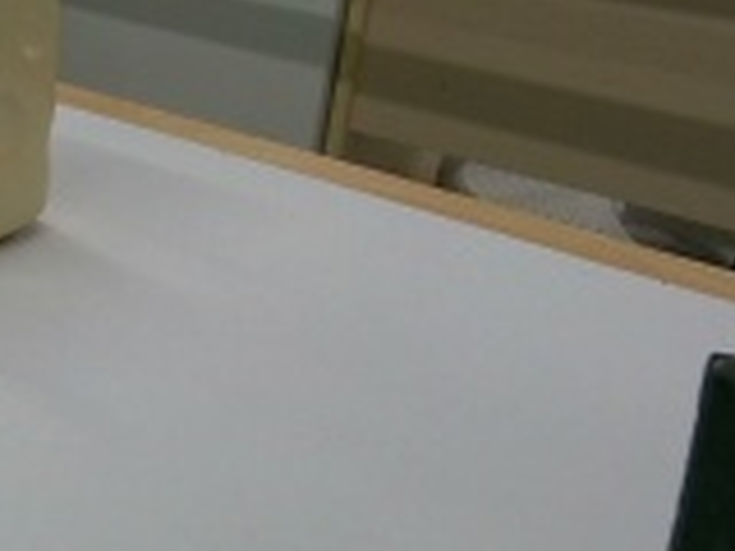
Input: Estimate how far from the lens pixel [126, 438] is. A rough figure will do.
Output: about 0.26 m
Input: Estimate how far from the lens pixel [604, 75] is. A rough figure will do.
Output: about 1.46 m
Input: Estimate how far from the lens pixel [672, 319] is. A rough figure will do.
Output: about 0.40 m
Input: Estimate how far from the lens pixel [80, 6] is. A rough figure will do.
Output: about 1.66 m
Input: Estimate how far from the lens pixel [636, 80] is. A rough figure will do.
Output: about 1.45 m
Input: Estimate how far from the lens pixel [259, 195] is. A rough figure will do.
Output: about 0.44 m
